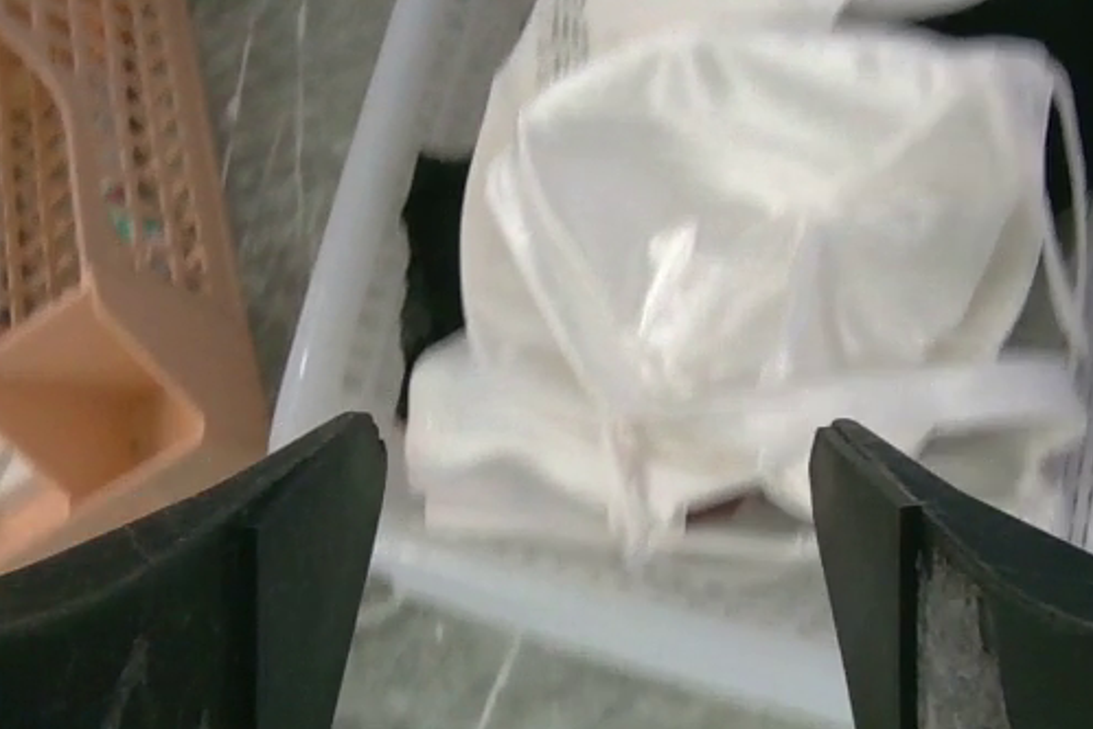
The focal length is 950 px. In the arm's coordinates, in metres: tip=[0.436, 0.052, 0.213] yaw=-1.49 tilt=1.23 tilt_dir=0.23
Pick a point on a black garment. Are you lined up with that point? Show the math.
Black garment: pixel (1083, 3)
Going straight down, the gripper lands at: (847, 549)
Gap right in the picture ≈ 0.091 m
Gap up in the picture ≈ 0.137 m
Picture right, in the arm's axes = (cos(yaw), sin(yaw)) = (cos(-1.49), sin(-1.49)) = (0.081, -0.997)
Picture up, in the arm's axes = (-sin(yaw), cos(yaw)) = (0.997, 0.081)
Move = gap right × picture right + gap up × picture up = 0.091 × (0.081, -0.997) + 0.137 × (0.997, 0.081) = (0.144, -0.080) m
New position = tip + move = (0.436, 0.052) + (0.144, -0.080) = (0.580, -0.028) m
Distance to move = √(0.144² + (-0.080)²) = 0.165 m
Lined up (within 0.02 m)? 0.165 ≥ 0.02, so no
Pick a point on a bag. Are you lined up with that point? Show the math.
Bag: pixel (767, 206)
Going straight down, the gripper lands at: (847, 549)
Gap right in the picture ≈ 0.007 m (measured parallel to the ground, though from here the point appears left of the landing spot)
Gap up in the picture ≈ 0.076 m
Picture right, in the arm's axes = (cos(yaw), sin(yaw)) = (cos(-1.49), sin(-1.49)) = (0.081, -0.997)
Picture up, in the arm's axes = (-sin(yaw), cos(yaw)) = (0.997, 0.081)
Move = gap right × picture right + gap up × picture up = 0.007 × (0.081, -0.997) + 0.076 × (0.997, 0.081) = (0.076, -0.001) m
New position = tip + move = (0.436, 0.052) + (0.076, -0.001) = (0.512, 0.051) m
Distance to move = √(0.076² + (-0.001)²) = 0.076 m
Lined up (within 0.02 m)? 0.076 ≥ 0.02, so no
